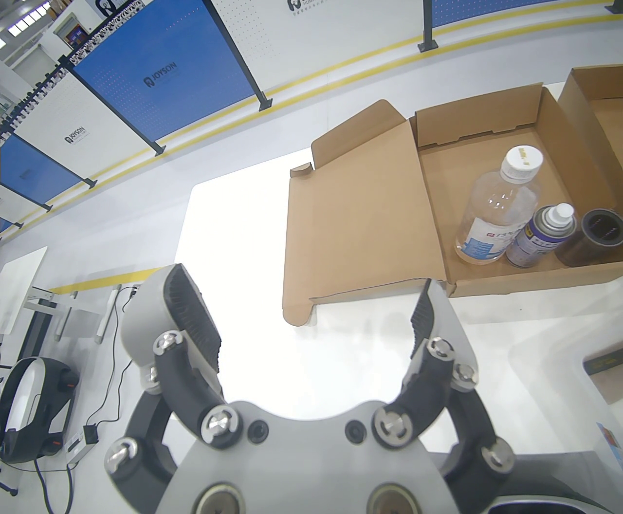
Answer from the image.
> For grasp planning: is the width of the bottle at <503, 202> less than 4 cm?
No
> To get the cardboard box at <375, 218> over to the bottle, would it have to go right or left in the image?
right
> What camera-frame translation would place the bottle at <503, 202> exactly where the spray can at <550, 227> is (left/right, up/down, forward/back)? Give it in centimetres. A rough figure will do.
right: 7 / down: 2 / forward: 1
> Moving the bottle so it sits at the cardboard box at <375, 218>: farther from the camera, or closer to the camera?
farther
